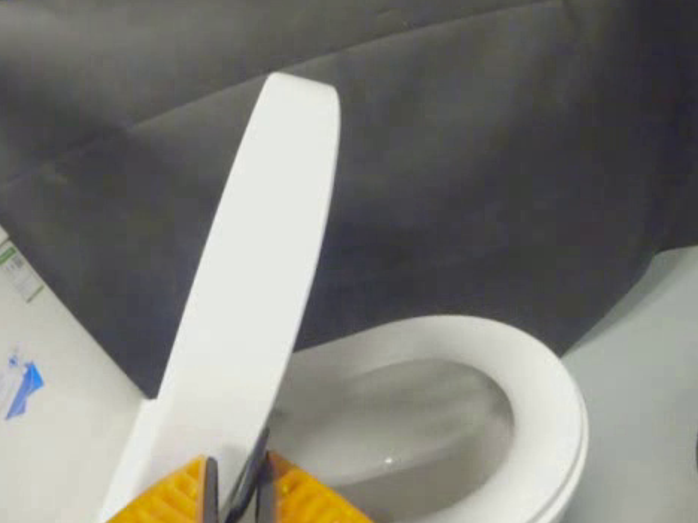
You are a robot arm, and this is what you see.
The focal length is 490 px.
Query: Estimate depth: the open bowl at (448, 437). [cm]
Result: 50.2 centimetres.
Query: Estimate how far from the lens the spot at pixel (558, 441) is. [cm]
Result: 33.0 centimetres.
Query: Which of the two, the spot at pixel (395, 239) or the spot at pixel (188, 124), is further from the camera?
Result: The spot at pixel (395, 239).
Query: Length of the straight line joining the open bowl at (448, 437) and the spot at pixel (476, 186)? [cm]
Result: 41.2 centimetres.
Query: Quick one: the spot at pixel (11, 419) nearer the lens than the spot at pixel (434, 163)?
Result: Yes.
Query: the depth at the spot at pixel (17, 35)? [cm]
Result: 52.9 centimetres.
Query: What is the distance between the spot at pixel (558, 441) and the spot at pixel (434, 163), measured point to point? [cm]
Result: 48.3 centimetres.
